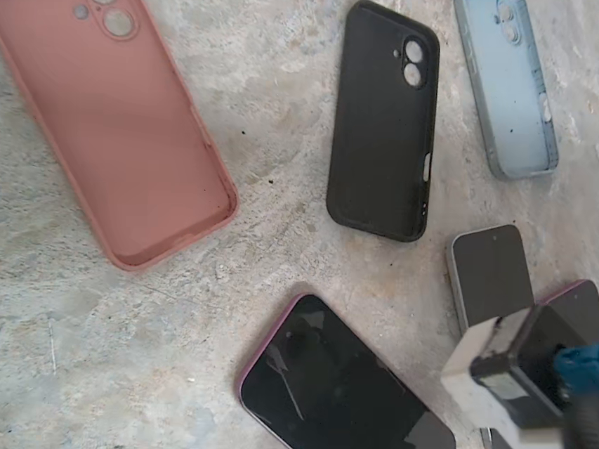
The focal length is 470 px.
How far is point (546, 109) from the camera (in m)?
0.396
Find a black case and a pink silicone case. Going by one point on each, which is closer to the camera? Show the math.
Black case: at (386, 112), depth ~ 32.4 cm
Pink silicone case: at (105, 91), depth ~ 24.5 cm
Depths: 24.5 < 32.4
Answer: pink silicone case
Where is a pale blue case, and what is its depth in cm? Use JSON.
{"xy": [503, 68], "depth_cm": 38.6}
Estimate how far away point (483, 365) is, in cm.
17.2
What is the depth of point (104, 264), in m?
0.235
